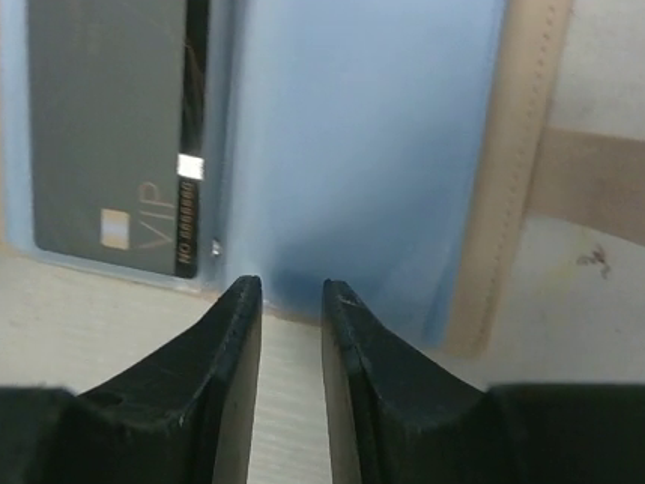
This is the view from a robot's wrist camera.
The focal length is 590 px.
How far back from the lens is the spot at pixel (221,212) (centimeters)? Return JSON.
Answer: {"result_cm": 15.8}
Need depth of the spot at pixel (45,202) from the camera. (in centimeters) Return JSON.
Answer: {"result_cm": 17.0}
Give me the depth of the spot at pixel (89,356). (in centimeters) Return JSON.
Answer: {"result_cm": 19.1}
By how much does the camera's distance to the spot at pixel (351,196) exceed its distance to the spot at pixel (181,382) (centimeters)? Return JSON.
Answer: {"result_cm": 6.7}
What is the distance between the camera and the spot at pixel (99,284) (centimeters)? Return JSON.
Answer: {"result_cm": 18.3}
Compute the depth of the spot at pixel (317,409) in camera coordinates. (in centimeters) Return JSON.
Answer: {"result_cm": 17.6}
